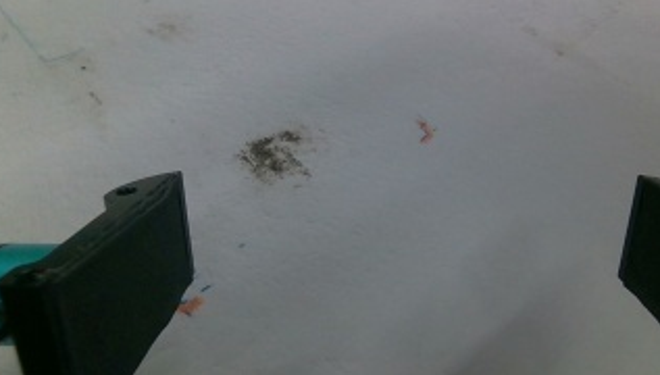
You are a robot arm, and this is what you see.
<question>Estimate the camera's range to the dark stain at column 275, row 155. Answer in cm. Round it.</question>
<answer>15 cm</answer>
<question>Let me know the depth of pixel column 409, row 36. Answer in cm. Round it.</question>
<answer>20 cm</answer>
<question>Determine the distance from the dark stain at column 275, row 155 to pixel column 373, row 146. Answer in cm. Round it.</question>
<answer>3 cm</answer>
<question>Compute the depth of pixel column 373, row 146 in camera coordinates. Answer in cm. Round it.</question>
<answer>16 cm</answer>
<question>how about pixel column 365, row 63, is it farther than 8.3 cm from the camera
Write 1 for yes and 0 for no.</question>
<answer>1</answer>
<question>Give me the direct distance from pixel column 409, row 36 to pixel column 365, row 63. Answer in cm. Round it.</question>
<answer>3 cm</answer>
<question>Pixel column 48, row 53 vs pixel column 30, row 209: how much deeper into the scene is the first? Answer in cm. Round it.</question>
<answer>3 cm</answer>
